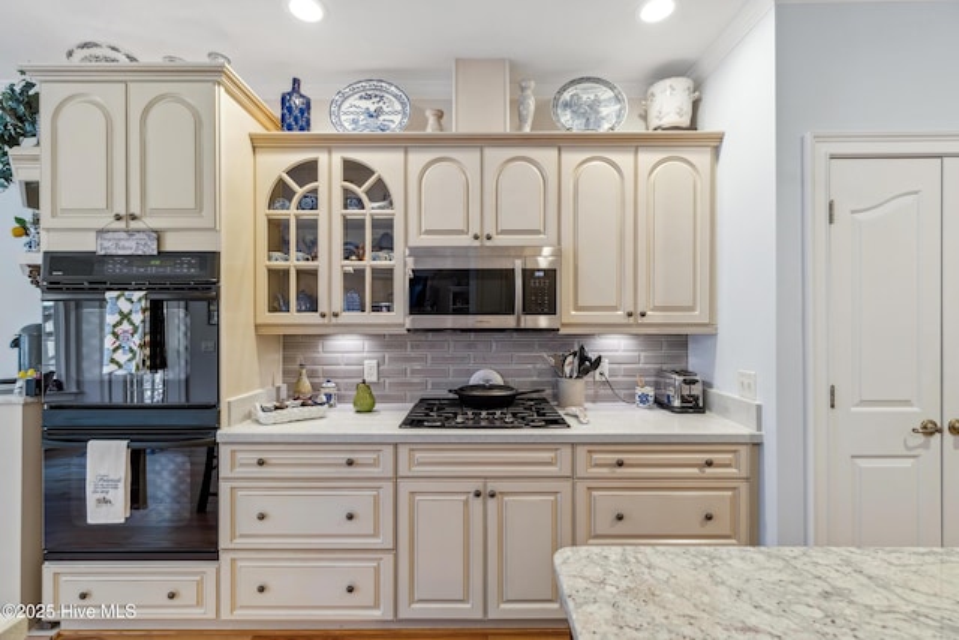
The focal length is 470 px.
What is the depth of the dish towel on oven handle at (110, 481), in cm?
204.9
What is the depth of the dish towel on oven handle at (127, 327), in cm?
202.9
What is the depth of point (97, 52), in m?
2.223
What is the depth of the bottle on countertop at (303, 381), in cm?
265.0
